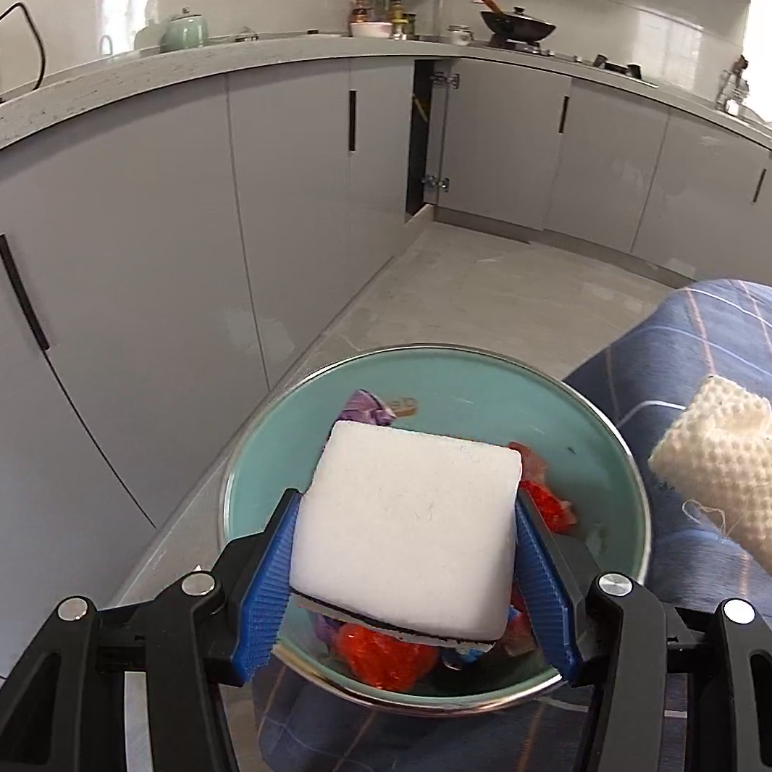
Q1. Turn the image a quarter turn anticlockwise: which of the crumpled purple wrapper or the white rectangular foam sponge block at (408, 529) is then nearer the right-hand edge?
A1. The white rectangular foam sponge block.

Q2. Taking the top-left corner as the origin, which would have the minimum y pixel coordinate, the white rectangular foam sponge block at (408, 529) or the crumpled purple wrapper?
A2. The crumpled purple wrapper.

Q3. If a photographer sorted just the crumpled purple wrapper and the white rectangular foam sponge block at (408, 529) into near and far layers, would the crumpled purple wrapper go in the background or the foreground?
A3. The background.

